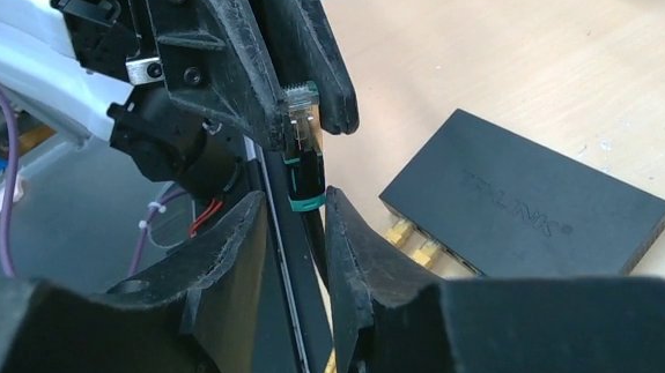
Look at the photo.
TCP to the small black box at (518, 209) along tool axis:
0.075 m.
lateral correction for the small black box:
Right: 0.142 m.
